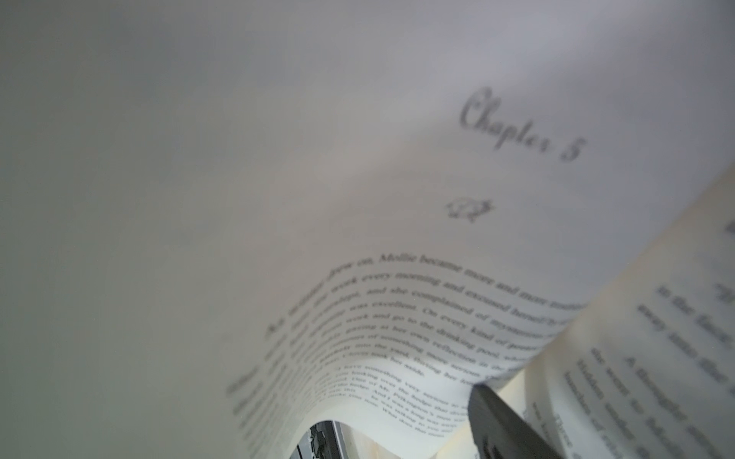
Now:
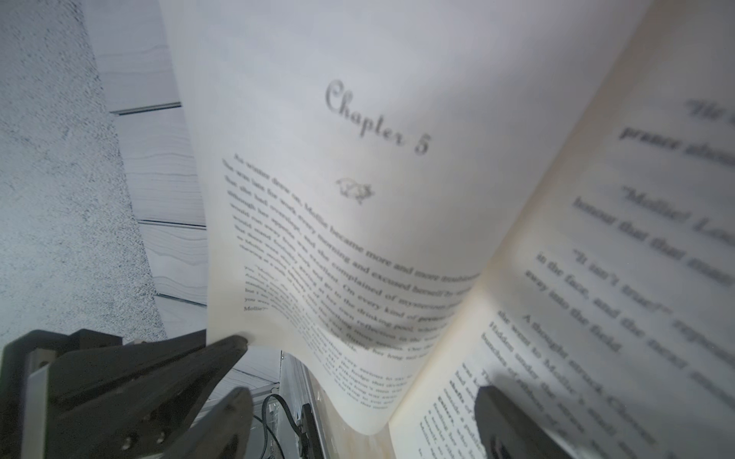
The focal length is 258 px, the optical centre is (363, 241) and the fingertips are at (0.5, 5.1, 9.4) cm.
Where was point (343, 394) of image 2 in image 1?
[394, 422]
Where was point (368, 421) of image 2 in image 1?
[417, 448]
